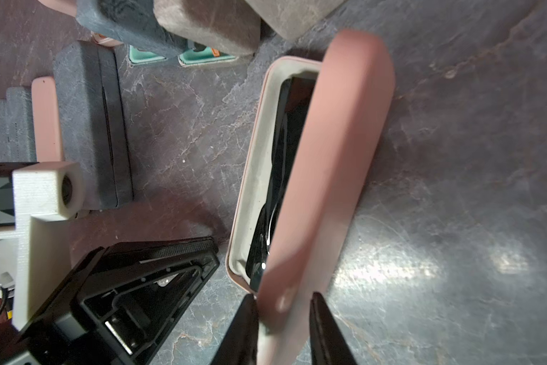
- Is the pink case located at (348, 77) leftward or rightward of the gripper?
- I'd say right.
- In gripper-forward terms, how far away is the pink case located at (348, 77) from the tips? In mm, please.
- The pink case located at (348, 77) is 16 millimeters ahead.
